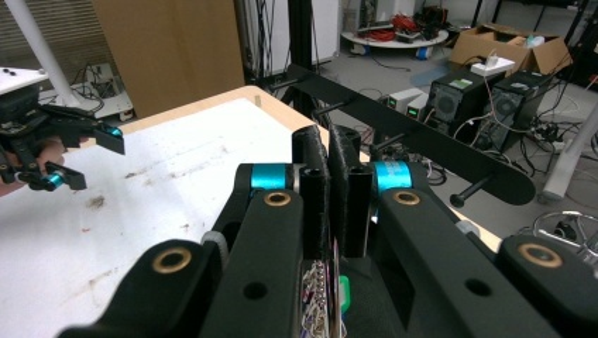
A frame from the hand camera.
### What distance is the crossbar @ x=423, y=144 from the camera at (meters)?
approx. 0.232m

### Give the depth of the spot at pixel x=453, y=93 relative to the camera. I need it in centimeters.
approx. 140.3cm

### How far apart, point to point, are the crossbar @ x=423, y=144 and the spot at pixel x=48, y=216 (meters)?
approx. 0.503m

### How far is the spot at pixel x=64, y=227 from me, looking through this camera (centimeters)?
approx. 41.6cm

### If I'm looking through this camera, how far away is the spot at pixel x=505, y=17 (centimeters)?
approx. 276.7cm

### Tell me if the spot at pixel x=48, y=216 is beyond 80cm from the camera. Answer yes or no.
no

